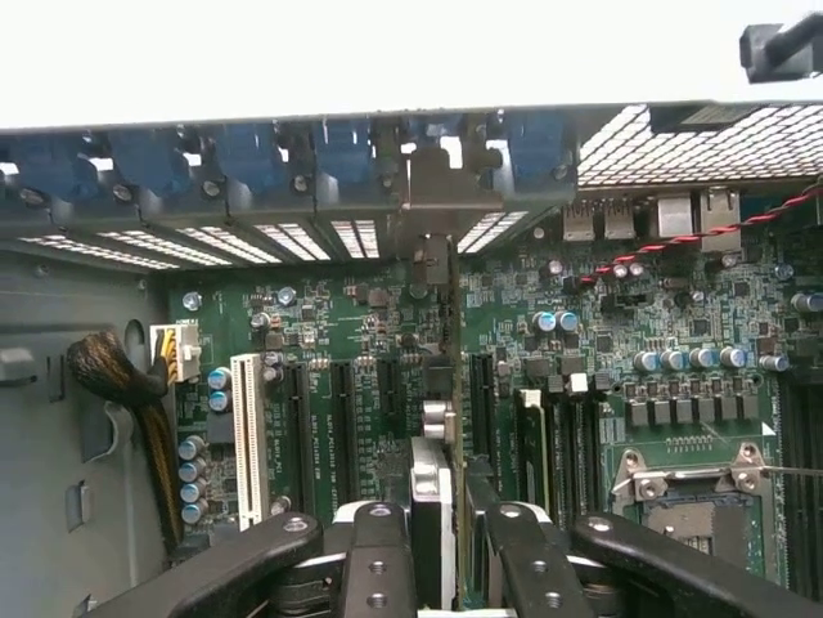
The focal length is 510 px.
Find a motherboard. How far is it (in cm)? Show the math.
Pixel: (621, 393)
Endpoints: (201, 358), (779, 405)
Size in the image = sqrt((779 - 201)^2 + (405 - 358)^2) = 580 px
Actual size: about 26.7 cm
Distance = focal length * actual size / size in the image = 510 * 26.7 / 580 = 23.5 cm
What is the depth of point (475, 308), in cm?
23.0
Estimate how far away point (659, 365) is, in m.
0.232
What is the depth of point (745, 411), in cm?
22.9
